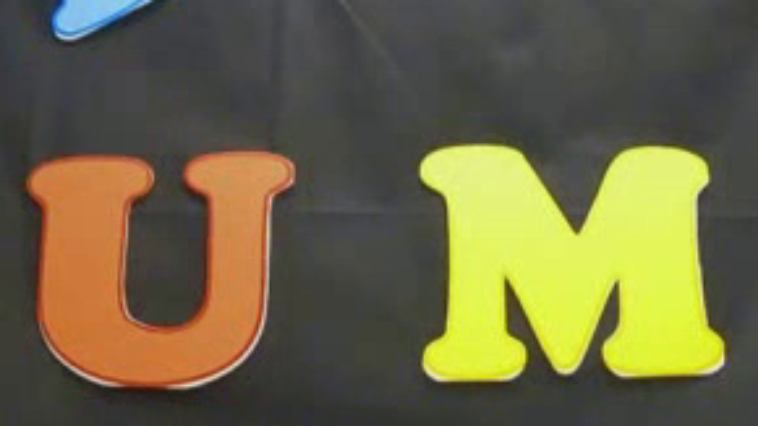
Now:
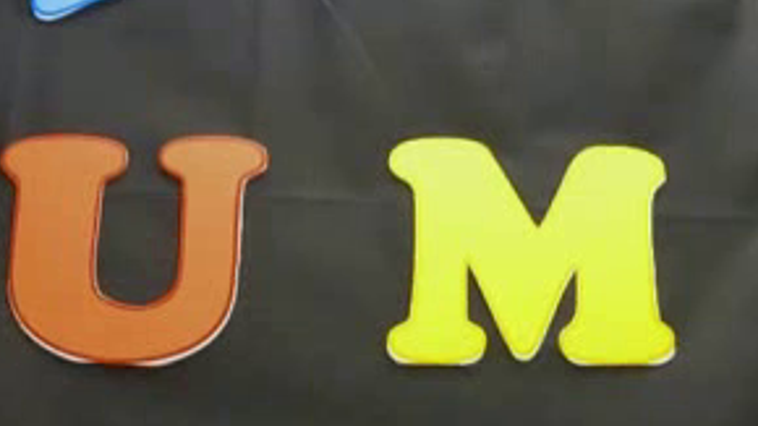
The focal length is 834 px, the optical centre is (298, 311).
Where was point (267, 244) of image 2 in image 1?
[298, 260]
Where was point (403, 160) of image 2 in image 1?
[435, 170]
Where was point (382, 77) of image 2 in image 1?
[410, 84]
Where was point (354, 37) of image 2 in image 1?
[378, 45]
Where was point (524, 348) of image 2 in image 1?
[566, 361]
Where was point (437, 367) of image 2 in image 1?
[477, 383]
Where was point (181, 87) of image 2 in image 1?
[205, 103]
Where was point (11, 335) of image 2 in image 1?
[43, 360]
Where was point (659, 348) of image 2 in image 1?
[708, 357]
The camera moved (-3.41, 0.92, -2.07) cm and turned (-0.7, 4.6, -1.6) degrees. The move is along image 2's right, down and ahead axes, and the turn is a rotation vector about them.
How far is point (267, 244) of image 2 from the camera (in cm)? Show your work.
In image 1: (298, 260)
Lens distortion: too large to triangulate
Depth by eye ≈ 90.2 cm
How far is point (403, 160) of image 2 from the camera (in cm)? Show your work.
In image 1: (435, 170)
Lens distortion: too large to triangulate
Depth by eye ≈ 91.1 cm
